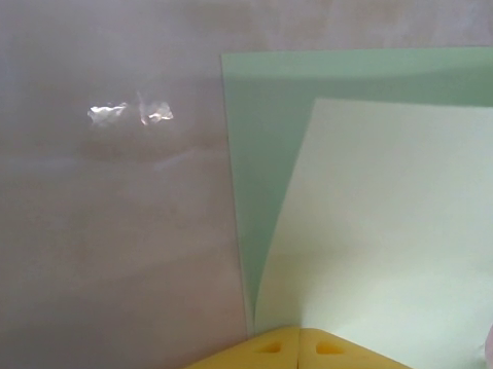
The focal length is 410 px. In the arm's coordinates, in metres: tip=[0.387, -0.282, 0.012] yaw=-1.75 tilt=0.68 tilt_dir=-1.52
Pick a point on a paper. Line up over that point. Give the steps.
Paper: pixel (442, 160)
Where the gripper would land: (298, 348)
Gap right in the image ≈ 0.042 m
Gap up in the image ≈ 0.039 m
Image right, in the arm's axes = (cos(yaw), sin(yaw)) = (cos(-1.75), sin(-1.75)) = (-0.178, -0.984)
Image up, in the arm's axes = (-sin(yaw), cos(yaw)) = (0.984, -0.178)
Move = gap right · image right + gap up · image up = 0.042 · (-0.178, -0.984) + 0.039 · (0.984, -0.178) = (0.031, -0.048) m
Target = tip + move = (0.387, -0.282) + (0.031, -0.048) = (0.418, -0.330) m
Length of the move = √(0.031² + (-0.048)²) = 0.057 m
Lined up to begin with (within 0.02 m)? 0.057 ≥ 0.02, so no
